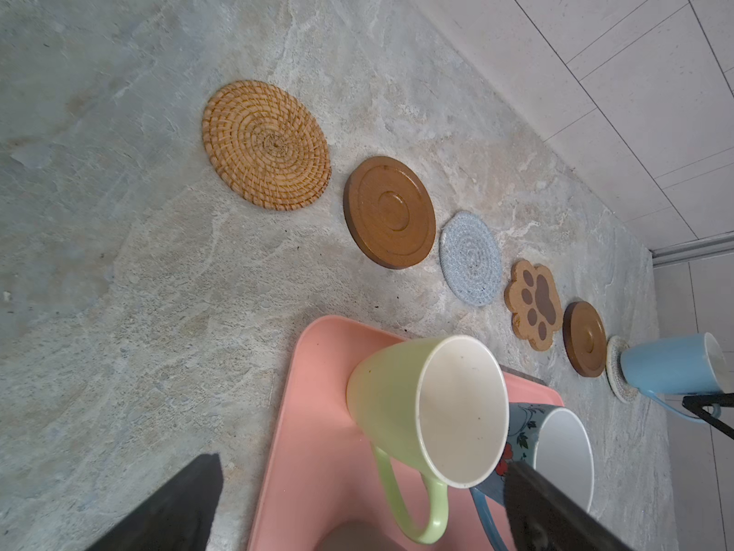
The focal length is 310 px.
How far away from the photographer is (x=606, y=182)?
0.645m

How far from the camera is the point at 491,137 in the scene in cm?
46.4

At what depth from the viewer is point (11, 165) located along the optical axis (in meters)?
0.181

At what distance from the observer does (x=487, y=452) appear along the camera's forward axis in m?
0.197

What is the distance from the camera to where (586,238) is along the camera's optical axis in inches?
22.56

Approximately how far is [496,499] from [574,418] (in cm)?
8.7

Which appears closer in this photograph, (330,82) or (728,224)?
(330,82)

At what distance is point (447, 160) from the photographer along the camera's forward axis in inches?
15.72

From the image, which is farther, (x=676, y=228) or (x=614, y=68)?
(x=676, y=228)

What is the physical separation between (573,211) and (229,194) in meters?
0.576

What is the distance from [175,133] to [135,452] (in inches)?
8.02

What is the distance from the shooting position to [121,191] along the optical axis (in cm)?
20.7

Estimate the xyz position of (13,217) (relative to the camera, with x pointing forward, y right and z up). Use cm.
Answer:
(17.6, -20.2, 3.1)

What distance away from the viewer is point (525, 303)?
417 mm

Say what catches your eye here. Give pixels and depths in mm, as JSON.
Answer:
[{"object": "beige crochet coaster", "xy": [617, 377], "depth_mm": 525}, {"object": "light blue mug", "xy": [668, 365], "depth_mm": 481}]

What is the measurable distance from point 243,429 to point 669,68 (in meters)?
0.695

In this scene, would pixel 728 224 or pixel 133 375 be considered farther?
pixel 728 224

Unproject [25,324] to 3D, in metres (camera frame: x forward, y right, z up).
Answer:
(0.169, -0.190, -0.025)
